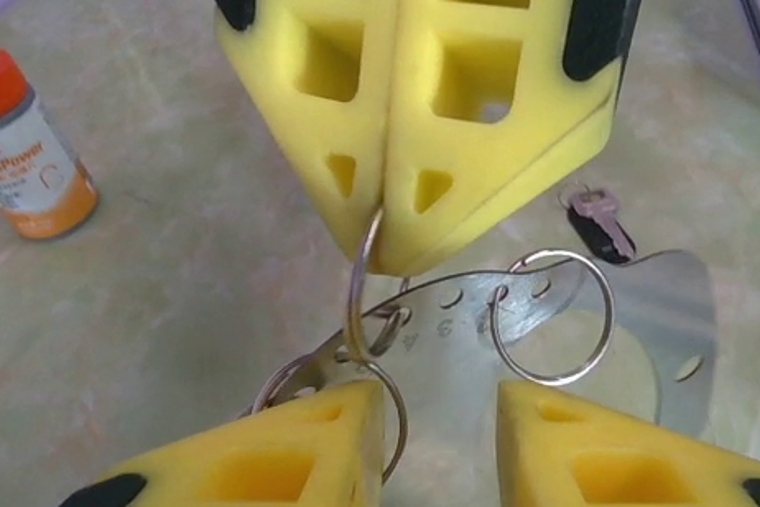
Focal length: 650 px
Suppose the frame gets spun around a half turn. Would the orange-capped pill bottle at (7, 145) then be to the left or right of the flat metal tag at (655, 326)?
Right
If the robot kept only the left half of the image, would the flat metal tag at (655, 326) still be visible?
No
